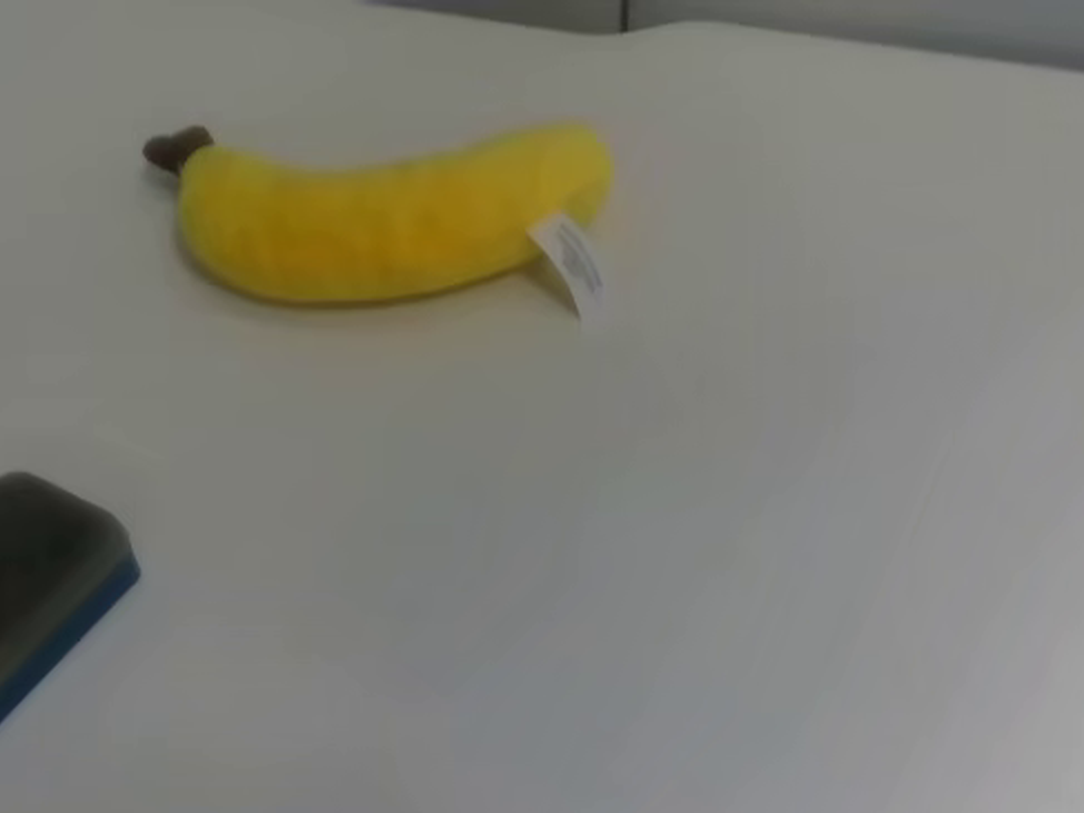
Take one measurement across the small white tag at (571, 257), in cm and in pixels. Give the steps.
Actual size ≈ 3.5 cm
Endpoints: (548, 218), (600, 304)
Size in the image = √((600 − 548)² + (304 − 218)²) = 100 px
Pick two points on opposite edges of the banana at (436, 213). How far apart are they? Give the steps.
Actual size ≈ 14.9 cm
Endpoints: (179, 215), (598, 212)
Size in the image = √((598 − 179)² + (215 − 212)²) = 419 px
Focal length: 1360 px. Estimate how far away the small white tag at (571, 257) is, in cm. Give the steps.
Distance from the camera = focal length × actual size ÷ size in the image = 1360 × 3.5 ÷ 100 = 47.6 cm
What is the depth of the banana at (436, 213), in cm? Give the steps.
Distance from the camera = focal length × actual size ÷ size in the image = 1360 × 14.9 ÷ 419 = 48.4 cm
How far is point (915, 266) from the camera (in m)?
0.51
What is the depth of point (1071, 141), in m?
0.55
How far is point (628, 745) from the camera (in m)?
0.40
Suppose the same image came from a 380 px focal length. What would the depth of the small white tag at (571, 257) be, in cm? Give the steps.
Distance from the camera = focal length × actual size ÷ size in the image = 380 × 3.5 ÷ 100 = 13.3 cm
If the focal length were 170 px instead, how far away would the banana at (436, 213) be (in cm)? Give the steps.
Distance from the camera = focal length × actual size ÷ size in the image = 170 × 14.9 ÷ 419 = 6.0 cm
